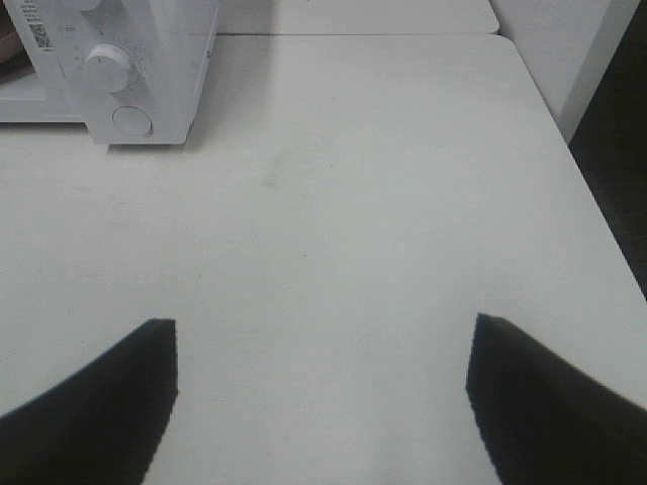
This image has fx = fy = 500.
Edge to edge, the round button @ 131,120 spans 0.036 m.
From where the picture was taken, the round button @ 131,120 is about 0.489 m away.
